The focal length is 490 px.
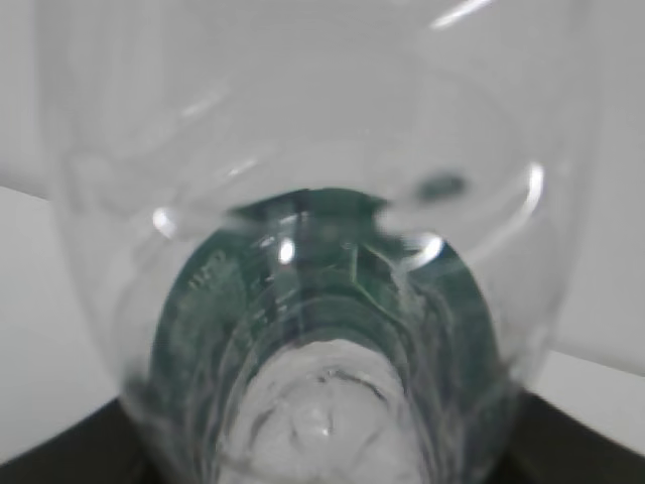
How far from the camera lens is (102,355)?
0.356 metres

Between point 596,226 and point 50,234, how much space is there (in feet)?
1.578

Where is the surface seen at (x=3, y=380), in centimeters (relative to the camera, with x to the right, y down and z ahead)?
(-21.0, 10.3, 32.5)

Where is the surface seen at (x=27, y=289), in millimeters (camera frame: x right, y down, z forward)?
(-239, 53, 401)

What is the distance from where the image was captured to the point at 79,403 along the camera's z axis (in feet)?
1.047

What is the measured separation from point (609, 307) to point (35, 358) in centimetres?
45.4

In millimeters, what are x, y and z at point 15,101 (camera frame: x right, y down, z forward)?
(-299, -118, 481)

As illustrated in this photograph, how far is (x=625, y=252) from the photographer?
40.2cm

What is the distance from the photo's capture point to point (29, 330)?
1.201 feet

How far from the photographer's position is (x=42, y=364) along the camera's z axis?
341mm

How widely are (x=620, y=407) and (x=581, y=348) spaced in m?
0.075

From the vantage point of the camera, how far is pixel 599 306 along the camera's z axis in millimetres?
433

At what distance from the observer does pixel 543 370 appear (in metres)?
0.413

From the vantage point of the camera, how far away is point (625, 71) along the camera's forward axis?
33.2 centimetres

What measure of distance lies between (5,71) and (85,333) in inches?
10.64

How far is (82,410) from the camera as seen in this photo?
315 millimetres

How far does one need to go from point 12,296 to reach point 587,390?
462mm

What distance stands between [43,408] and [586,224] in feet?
1.352
